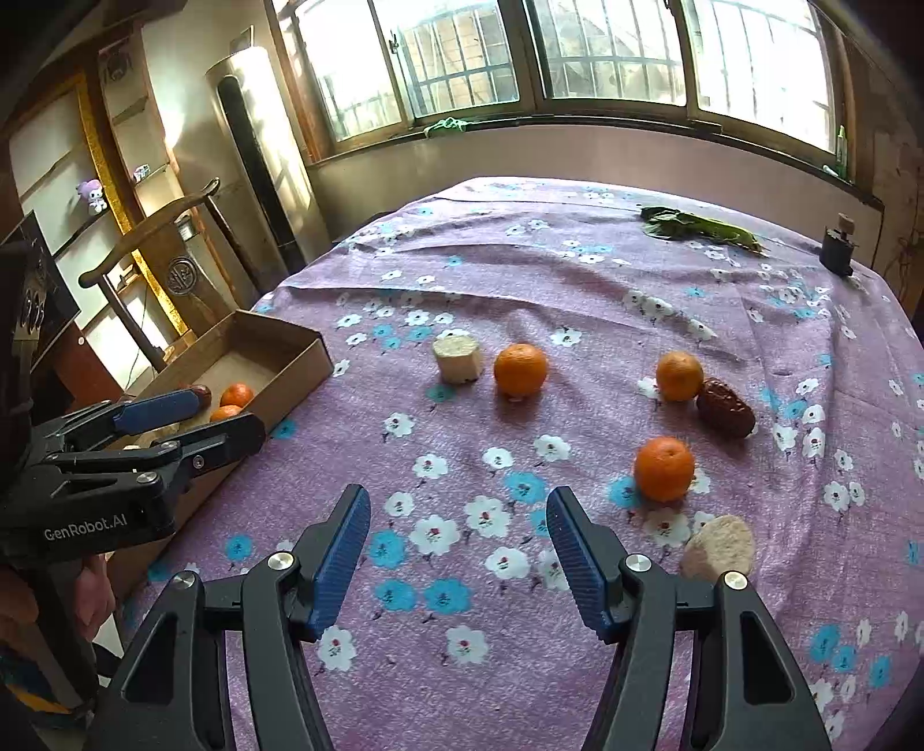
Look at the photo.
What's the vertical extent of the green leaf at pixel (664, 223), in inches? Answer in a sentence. It stands 0.9 inches high.
